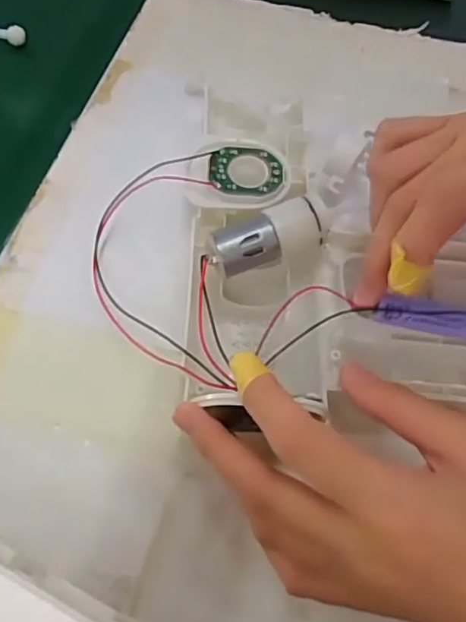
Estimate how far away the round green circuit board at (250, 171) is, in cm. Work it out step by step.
Endpoints: (207, 168), (285, 174)
True span ≈ 4.1 cm
Span in the image = √((285 − 207)² + (174 − 168)²) = 78 px
Focal length ≈ 570 px
Distance = focal length × true span ÷ span in the image = 570 × 4.1 ÷ 78 = 30.0 cm
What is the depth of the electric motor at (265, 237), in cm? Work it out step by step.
Endpoints: (211, 260), (319, 219)
True span ≈ 5.5 cm
Span in the image = √((319 − 211)² + (260 − 219)²) = 116 px
Distance = focal length × true span ÷ span in the image = 570 × 5.5 ÷ 116 = 27.0 cm
